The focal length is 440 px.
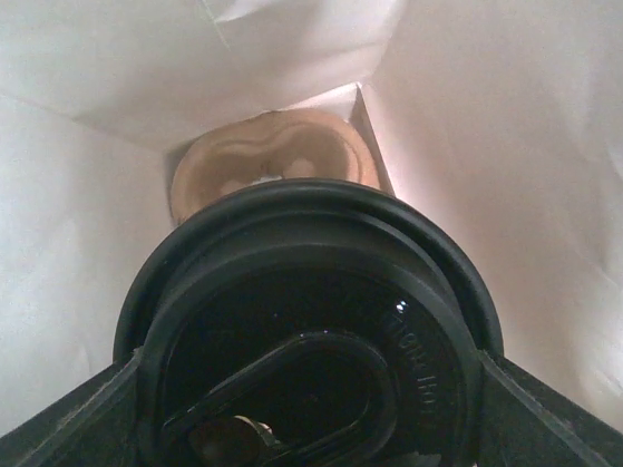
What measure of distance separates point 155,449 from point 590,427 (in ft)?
0.246

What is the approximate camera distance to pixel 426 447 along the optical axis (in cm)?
9.2

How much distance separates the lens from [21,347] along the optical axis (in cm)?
20.7

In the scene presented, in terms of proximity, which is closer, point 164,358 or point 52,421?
point 52,421

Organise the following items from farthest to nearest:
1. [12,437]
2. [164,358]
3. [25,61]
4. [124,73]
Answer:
1. [124,73]
2. [25,61]
3. [164,358]
4. [12,437]

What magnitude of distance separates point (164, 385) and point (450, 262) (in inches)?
2.60

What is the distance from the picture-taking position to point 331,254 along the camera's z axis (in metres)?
0.082

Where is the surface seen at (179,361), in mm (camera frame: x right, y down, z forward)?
(-26, 25, 87)

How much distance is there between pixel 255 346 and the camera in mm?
88

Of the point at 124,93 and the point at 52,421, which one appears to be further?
the point at 124,93

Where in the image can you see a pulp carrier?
(270, 154)

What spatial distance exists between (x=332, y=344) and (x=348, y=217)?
27mm

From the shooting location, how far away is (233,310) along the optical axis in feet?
0.281

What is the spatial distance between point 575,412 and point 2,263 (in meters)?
0.234

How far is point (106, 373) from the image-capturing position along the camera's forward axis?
8.1 centimetres

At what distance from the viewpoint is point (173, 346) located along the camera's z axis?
8.5 centimetres

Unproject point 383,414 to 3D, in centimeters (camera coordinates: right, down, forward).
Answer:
(1.5, 3.6, 8.9)

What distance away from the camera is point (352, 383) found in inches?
3.57
